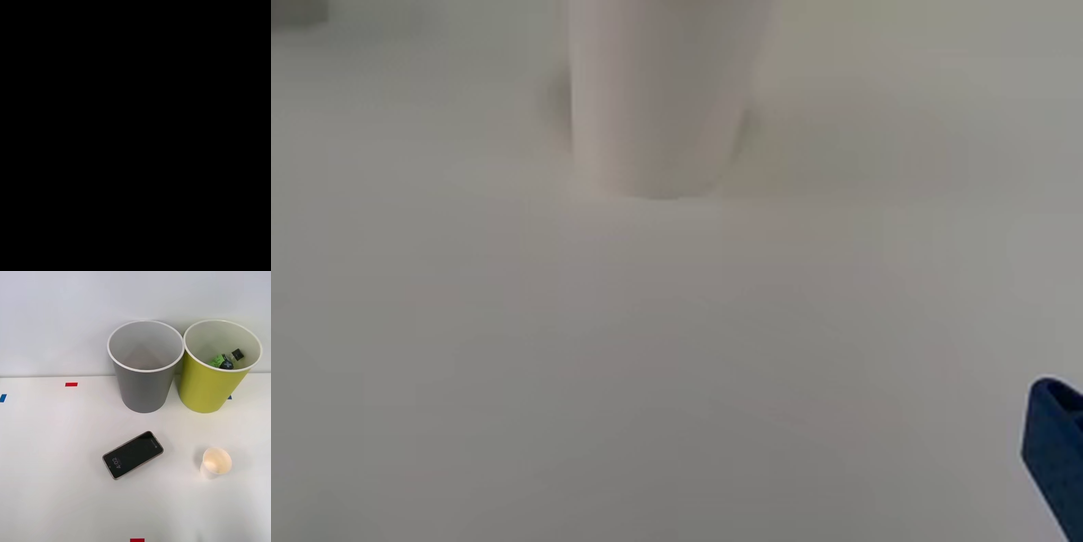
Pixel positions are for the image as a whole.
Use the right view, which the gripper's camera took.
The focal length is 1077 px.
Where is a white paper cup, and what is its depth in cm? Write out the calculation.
Position in the image: (674, 25)
Endpoints: (567, 37), (767, 37)
Size in the image = 767 - 567 = 200 px
Real size ≈ 5.9 cm
Depth = focal length · real size / size in the image = 1077 · 5.9 / 200 = 31.8 cm
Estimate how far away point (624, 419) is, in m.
0.259
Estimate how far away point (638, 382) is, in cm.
27.0
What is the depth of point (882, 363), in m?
0.285
